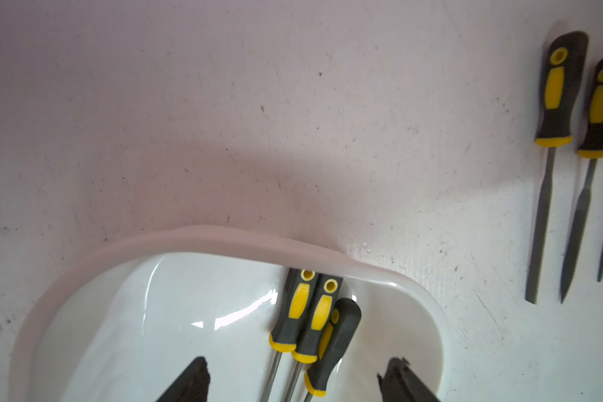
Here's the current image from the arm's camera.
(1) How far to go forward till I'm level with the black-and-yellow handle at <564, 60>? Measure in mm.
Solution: 120
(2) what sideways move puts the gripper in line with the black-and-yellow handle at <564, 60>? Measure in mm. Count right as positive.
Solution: 164
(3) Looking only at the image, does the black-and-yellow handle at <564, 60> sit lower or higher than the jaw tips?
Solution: higher
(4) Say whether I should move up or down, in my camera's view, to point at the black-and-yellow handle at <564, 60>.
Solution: up
